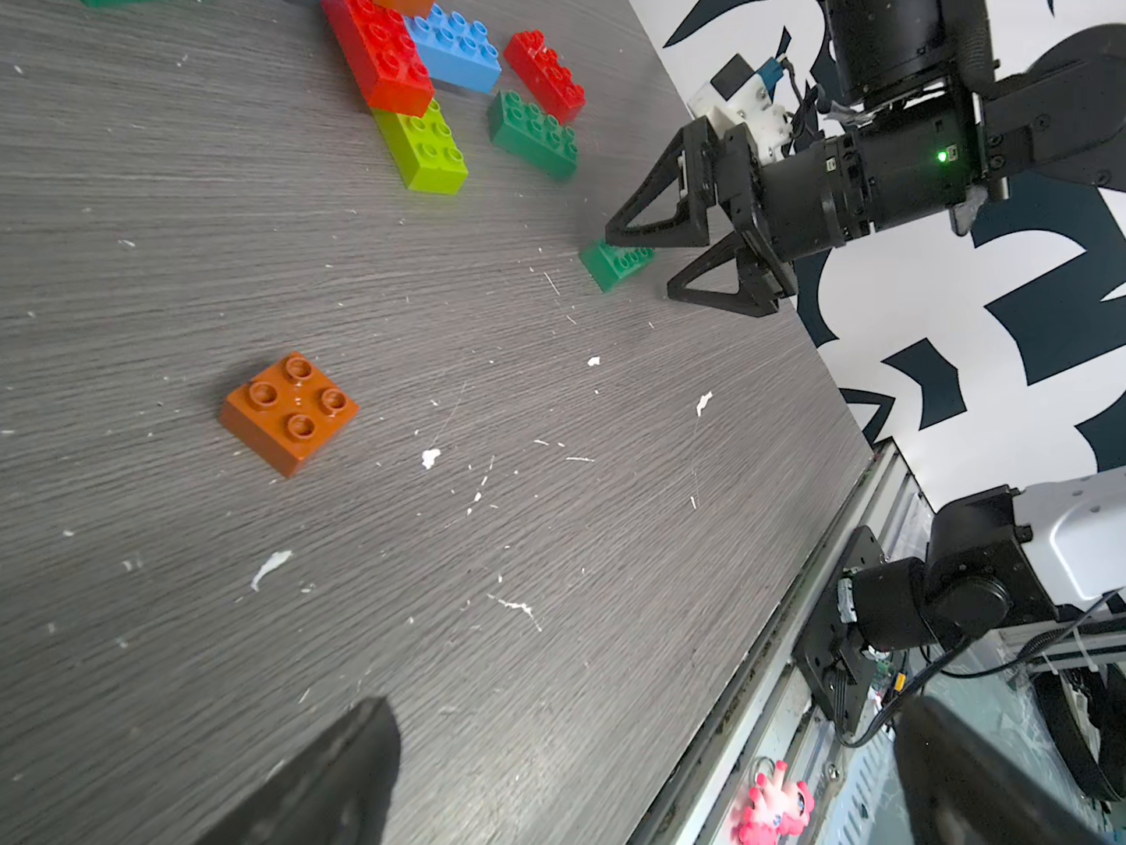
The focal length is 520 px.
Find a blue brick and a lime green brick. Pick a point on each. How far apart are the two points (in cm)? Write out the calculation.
Blue brick: pixel (460, 56), depth ≈ 32.1 cm
Lime green brick: pixel (418, 137), depth ≈ 29.6 cm
Gap in the image plane ≈ 6.2 cm
Depth gap = 32.1 − 29.6 = 2.5 cm
Distance = √(gap in the image plane² + depth gap²) = √(6.2² + 2.5²) = 6.7 cm
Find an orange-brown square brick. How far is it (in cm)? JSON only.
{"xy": [288, 410], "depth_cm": 19.6}
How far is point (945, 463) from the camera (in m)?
0.68
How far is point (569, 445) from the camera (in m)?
0.31
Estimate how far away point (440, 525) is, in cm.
24.0
